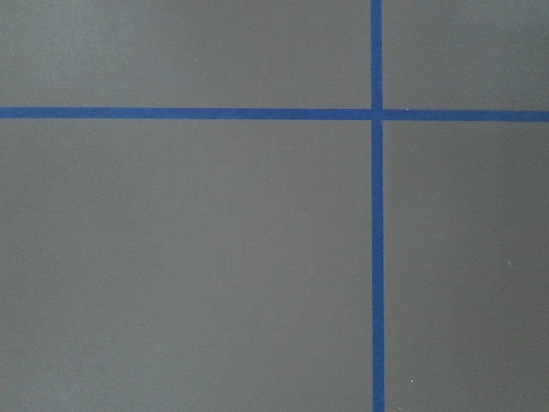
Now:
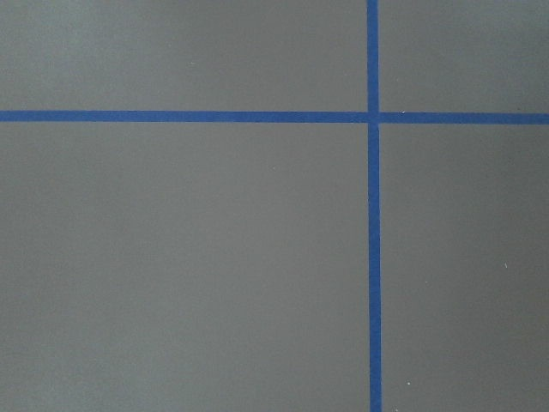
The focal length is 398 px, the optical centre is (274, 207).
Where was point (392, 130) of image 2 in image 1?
[395, 127]
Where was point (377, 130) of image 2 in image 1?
[380, 127]
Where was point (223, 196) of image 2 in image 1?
[226, 194]
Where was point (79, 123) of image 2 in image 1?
[82, 119]
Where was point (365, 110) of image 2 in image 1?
[369, 107]
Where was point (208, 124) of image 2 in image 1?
[211, 121]
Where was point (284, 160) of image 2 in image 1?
[287, 158]
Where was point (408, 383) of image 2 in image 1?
[411, 381]
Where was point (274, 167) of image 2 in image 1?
[278, 164]
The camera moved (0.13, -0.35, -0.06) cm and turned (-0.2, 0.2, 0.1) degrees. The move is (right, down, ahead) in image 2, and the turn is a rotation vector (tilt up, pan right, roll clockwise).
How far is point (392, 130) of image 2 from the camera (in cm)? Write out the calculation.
In image 1: (395, 127)
Lens distortion: small
Without the rotation = (395, 127) rotated by (0.2, -0.2, -0.1) degrees = (393, 125)
Disparity in y = 125 - 130 = -5 px, too small to triangulate
Estimated depth ≈ 35.1 cm
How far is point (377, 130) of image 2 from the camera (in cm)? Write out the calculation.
In image 1: (380, 127)
Lens distortion: small
Without the rotation = (380, 127) rotated by (0.2, -0.2, -0.1) degrees = (378, 125)
Disparity in y = 125 - 130 = -5 px, too small to triangulate
Estimated depth ≈ 35.1 cm
